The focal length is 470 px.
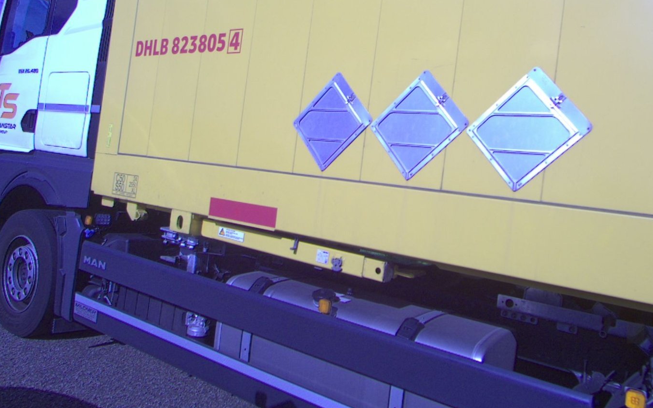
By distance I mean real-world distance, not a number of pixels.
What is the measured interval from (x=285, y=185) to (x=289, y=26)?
80cm

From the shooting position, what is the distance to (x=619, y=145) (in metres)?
1.61

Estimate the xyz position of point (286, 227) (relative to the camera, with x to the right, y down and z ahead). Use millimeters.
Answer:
(-200, 112, 2414)

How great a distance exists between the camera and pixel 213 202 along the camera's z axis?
2.72 meters

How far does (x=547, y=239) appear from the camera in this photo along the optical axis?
1722 millimetres

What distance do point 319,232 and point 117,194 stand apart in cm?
168

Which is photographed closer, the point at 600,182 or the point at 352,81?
the point at 600,182

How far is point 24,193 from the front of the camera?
4.31 m

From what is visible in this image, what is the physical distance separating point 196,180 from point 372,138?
1173 millimetres

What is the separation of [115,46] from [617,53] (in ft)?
10.2

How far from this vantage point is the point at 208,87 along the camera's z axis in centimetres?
279

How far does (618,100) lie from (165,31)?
2.59m

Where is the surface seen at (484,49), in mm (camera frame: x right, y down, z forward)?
(645, -605, 1878)

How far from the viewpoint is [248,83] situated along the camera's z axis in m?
2.60

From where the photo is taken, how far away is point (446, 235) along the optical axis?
194cm

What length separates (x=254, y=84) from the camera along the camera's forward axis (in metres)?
2.59

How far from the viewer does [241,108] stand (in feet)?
8.69

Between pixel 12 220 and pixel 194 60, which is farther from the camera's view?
pixel 12 220

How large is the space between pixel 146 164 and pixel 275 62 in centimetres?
115

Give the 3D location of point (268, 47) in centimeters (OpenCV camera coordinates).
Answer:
(-31, -80, 254)

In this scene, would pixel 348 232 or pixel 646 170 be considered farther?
pixel 348 232

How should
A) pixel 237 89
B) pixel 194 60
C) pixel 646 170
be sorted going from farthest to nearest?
pixel 194 60, pixel 237 89, pixel 646 170

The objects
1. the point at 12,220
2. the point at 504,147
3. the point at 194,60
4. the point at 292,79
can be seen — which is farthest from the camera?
the point at 12,220
